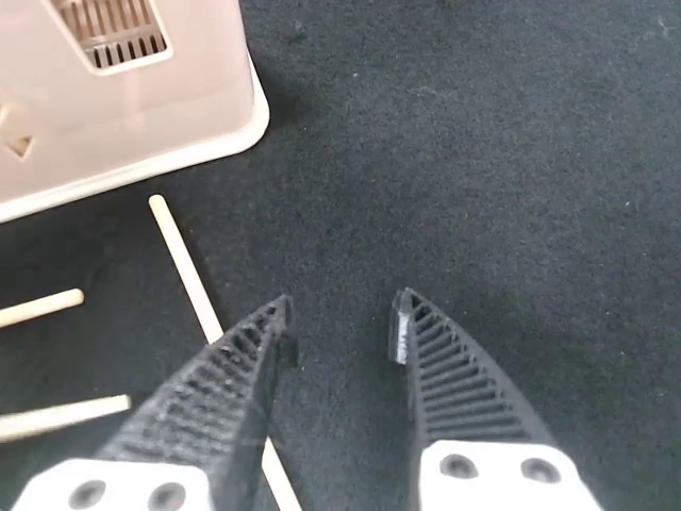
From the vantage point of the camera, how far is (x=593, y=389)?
0.555 ft

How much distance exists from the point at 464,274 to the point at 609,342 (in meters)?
0.057

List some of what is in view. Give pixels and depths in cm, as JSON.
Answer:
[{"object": "single chopstick", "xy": [187, 260], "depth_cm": 17.9}]

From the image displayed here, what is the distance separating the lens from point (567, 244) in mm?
187

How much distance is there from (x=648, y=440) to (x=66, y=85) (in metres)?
0.217

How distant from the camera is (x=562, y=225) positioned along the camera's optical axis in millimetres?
189

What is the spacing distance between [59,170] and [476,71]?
171mm

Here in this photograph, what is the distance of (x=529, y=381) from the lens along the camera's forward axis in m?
0.169

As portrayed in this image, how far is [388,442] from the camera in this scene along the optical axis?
0.161 metres

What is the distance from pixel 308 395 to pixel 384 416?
1.07 inches

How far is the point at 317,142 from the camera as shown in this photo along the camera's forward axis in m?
0.198

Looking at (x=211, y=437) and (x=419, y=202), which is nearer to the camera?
(x=211, y=437)

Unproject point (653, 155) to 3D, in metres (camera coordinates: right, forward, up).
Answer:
(0.126, 0.200, 0.042)

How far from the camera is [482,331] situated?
0.572ft

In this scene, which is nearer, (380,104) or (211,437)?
(211,437)

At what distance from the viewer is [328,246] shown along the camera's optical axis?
18.3cm

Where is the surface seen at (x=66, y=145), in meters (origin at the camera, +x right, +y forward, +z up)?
(-0.096, 0.162, 0.037)
